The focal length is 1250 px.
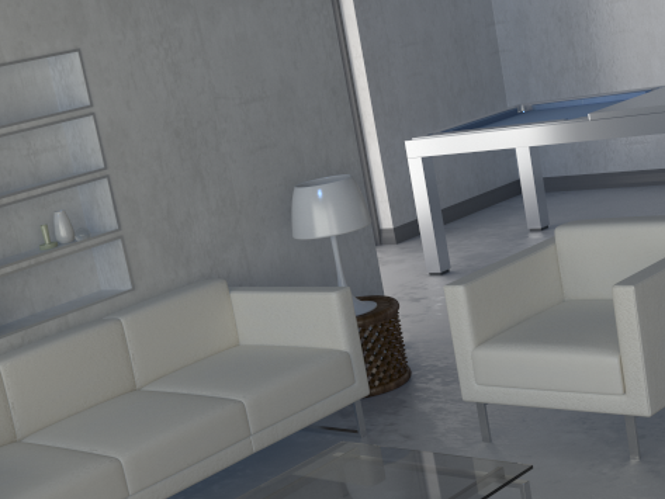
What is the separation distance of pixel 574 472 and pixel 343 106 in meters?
2.47

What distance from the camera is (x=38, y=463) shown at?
400cm

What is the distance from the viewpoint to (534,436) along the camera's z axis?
178 inches

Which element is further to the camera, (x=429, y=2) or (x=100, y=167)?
(x=429, y=2)

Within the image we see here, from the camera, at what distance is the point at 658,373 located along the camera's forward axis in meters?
4.10

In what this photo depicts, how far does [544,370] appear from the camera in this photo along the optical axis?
427 centimetres

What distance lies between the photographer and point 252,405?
14.4 ft

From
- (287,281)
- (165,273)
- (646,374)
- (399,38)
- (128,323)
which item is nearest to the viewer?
(646,374)

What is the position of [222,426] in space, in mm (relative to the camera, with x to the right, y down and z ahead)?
(-380, 615, 4284)

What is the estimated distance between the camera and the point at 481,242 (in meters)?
8.29

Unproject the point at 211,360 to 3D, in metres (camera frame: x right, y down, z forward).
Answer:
(-0.48, 0.44, 4.94)

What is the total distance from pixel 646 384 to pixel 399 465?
0.83 m

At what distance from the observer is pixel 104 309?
496 cm

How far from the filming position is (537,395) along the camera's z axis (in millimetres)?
4332

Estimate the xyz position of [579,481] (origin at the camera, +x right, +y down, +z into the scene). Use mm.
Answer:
(794, 748, 4046)

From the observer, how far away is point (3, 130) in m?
4.64

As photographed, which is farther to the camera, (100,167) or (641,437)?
(100,167)

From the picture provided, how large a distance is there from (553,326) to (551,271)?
1.35 ft

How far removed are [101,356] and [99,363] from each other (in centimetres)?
3

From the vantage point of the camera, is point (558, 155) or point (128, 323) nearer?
point (128, 323)

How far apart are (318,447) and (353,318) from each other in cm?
52

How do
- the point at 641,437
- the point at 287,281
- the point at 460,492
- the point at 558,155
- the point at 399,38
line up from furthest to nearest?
the point at 558,155 > the point at 399,38 > the point at 287,281 > the point at 641,437 > the point at 460,492

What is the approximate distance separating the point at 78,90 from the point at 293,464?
171 cm
